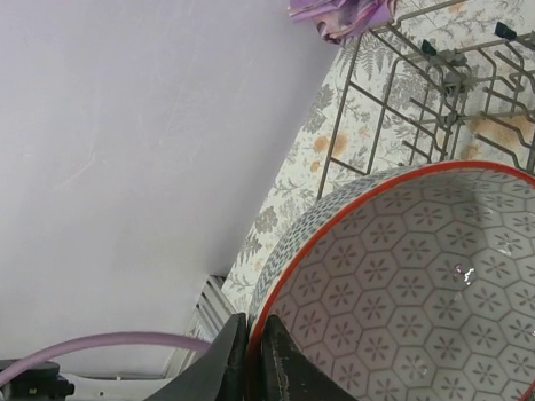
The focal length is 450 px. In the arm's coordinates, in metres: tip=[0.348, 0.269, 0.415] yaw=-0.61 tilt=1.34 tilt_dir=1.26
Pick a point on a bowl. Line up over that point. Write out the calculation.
Bowl: at (423, 284)
Going straight down, the gripper lands at: (339, 319)
Offset right in the image ≈ 0.019 m
Offset up in the image ≈ 0.015 m
Image right, in the arm's axes = (cos(yaw), sin(yaw)) = (cos(-0.61), sin(-0.61)) = (0.820, -0.573)
Image up, in the arm's axes = (-sin(yaw), cos(yaw)) = (0.573, 0.820)
Move = offset right * image right + offset up * image up = 0.019 * (0.820, -0.573) + 0.015 * (0.573, 0.820) = (0.024, 0.001) m
Goal = tip + move = (0.348, 0.269) + (0.024, 0.001) = (0.372, 0.270) m
Distance to move = sqrt(0.024^2 + 0.001^2) = 0.024 m
Lined up to begin with (within 0.02 m)? 0.024 >= 0.02, so no
